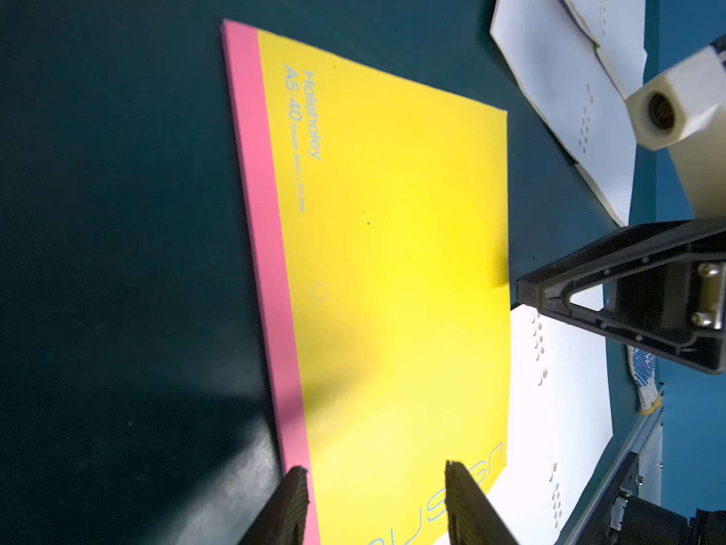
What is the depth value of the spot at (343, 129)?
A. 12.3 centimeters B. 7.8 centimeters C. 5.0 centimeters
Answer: A
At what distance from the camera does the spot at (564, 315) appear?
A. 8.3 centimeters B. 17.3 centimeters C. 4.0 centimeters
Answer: B
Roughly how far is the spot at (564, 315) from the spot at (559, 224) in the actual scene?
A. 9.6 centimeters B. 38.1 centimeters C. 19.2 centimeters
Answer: A
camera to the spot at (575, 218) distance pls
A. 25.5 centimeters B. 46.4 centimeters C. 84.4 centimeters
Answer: A
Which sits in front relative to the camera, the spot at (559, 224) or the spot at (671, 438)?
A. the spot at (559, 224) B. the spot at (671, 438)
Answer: A
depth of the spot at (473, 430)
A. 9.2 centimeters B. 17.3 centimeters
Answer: B
